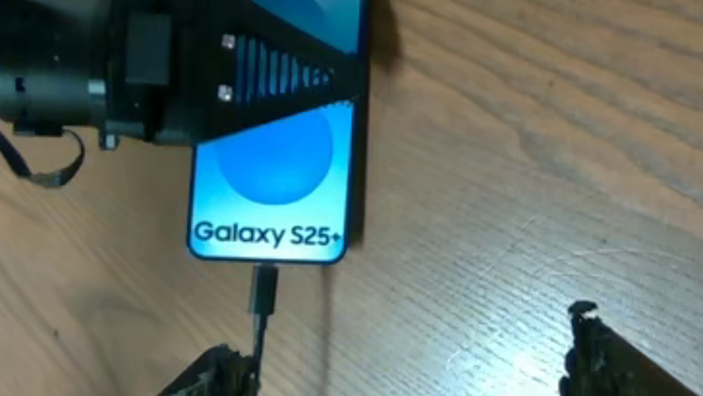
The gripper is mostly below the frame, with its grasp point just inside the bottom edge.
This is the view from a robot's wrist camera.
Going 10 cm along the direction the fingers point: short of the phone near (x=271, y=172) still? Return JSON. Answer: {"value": true}
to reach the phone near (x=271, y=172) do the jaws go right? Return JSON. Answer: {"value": false}
